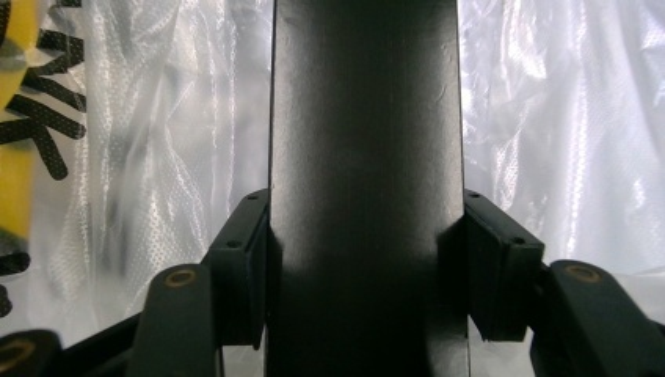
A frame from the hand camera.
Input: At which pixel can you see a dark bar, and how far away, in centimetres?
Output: column 364, row 157, 8.4 centimetres
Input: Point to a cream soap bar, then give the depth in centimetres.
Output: cream soap bar not found
